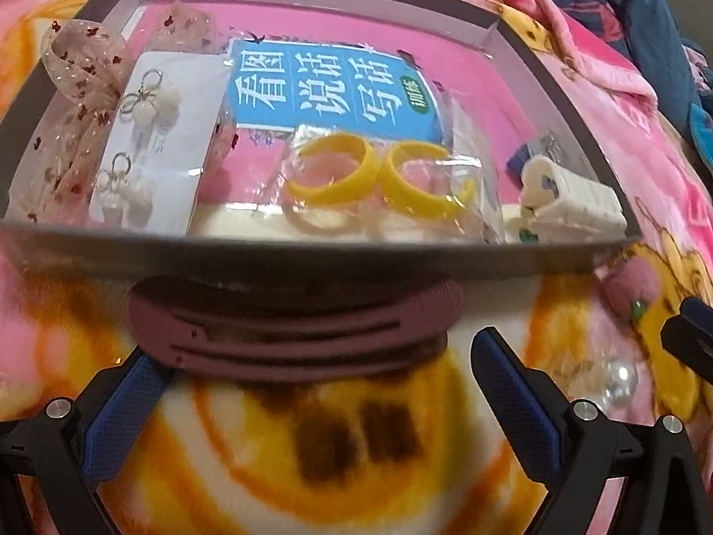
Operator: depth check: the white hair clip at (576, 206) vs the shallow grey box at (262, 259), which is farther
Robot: white hair clip
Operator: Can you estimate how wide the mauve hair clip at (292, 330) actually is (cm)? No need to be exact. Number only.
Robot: 3
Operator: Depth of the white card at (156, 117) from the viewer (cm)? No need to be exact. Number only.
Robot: 11
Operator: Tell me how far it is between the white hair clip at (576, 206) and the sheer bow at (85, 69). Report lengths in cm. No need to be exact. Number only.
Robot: 22
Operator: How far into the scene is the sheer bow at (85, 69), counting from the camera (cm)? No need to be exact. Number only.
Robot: 12
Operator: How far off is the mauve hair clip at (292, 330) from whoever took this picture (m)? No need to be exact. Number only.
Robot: 0.11
